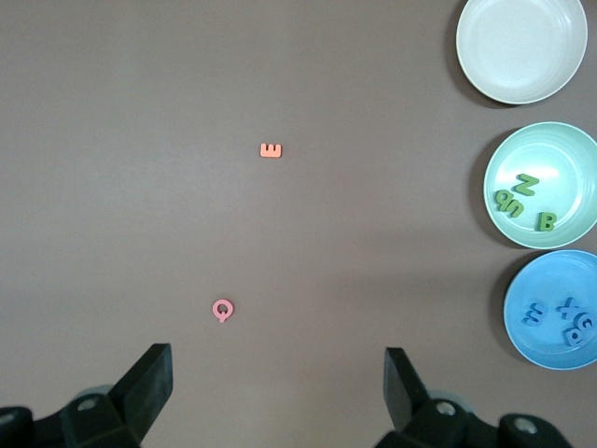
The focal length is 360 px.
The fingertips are 16.8 inches off the tabletop.
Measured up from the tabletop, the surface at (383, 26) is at 0.0 inches.
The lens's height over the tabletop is 23.1 inches.
